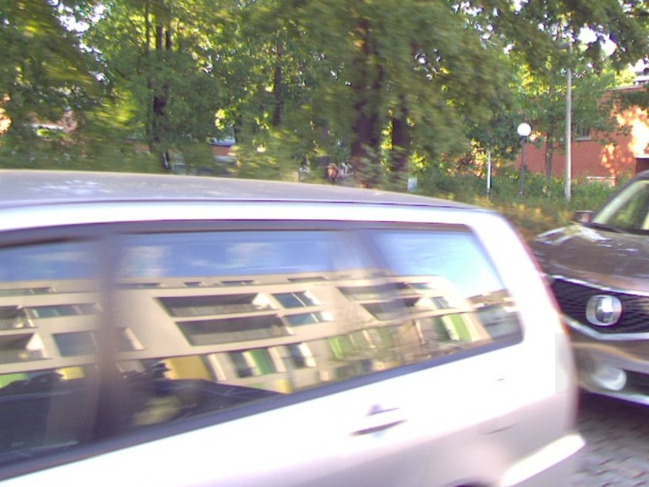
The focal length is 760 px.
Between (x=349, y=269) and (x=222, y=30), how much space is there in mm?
6669

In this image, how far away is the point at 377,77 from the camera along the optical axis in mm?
9501

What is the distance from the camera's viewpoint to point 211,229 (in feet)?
6.21

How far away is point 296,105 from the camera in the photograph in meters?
9.62

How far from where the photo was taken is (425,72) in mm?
10159

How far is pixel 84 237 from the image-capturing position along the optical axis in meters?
1.68

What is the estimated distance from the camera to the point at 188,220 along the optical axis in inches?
72.4

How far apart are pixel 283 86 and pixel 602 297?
2192cm

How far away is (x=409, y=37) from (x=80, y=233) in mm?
6233

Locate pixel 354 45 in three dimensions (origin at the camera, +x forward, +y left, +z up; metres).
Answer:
(7.68, -0.30, 1.94)

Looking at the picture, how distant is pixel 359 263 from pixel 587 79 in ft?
136

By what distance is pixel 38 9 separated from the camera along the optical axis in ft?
25.7

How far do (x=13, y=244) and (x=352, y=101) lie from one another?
7773 millimetres

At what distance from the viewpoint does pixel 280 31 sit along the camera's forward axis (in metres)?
8.38

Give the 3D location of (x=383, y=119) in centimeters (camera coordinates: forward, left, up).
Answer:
(971, -76, 154)

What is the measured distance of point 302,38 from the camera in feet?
30.9

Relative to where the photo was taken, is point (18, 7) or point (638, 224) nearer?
point (638, 224)

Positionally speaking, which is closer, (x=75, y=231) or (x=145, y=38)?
(x=75, y=231)

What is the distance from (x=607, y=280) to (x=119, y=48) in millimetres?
18322

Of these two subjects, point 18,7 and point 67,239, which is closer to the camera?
point 67,239

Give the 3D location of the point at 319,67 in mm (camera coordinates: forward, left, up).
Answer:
(13987, 105, 3139)

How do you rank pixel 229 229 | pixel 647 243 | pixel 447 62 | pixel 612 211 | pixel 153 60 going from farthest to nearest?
pixel 153 60, pixel 447 62, pixel 612 211, pixel 647 243, pixel 229 229

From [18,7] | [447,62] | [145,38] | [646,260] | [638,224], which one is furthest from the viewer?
[145,38]
